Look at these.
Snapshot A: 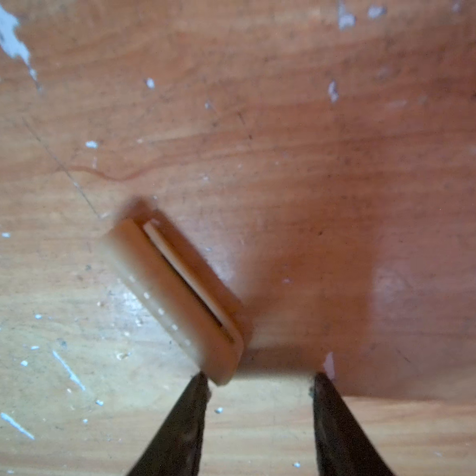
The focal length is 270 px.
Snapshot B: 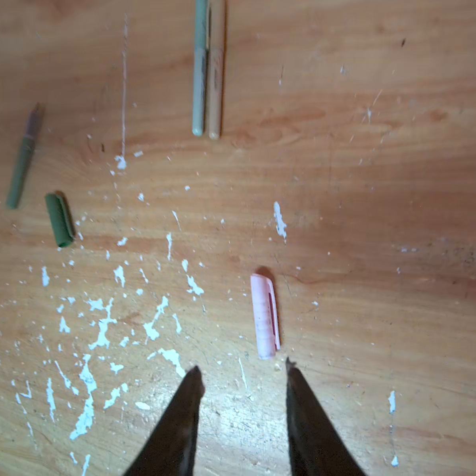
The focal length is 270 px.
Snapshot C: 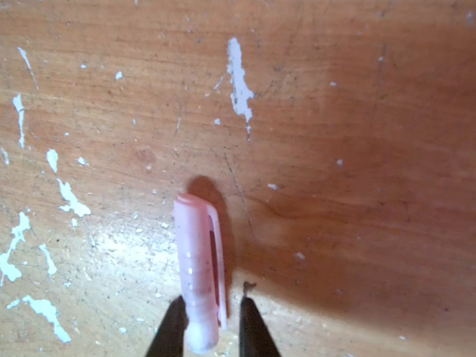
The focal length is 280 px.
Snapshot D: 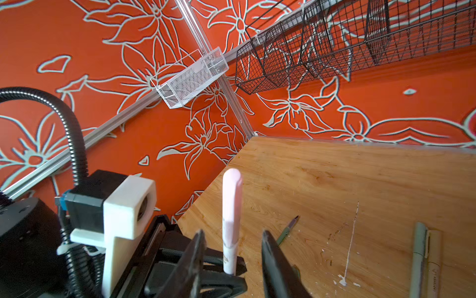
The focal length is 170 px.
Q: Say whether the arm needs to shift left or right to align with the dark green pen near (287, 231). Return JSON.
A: {"answer": "right"}
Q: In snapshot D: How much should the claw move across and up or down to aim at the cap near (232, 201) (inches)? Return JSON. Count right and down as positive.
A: {"right_in": 0.0, "down_in": -0.4}
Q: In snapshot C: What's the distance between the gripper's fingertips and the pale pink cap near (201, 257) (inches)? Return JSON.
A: {"answer_in": 0.7}
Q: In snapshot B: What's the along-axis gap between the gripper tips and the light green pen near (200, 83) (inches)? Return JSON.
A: {"answer_in": 8.7}
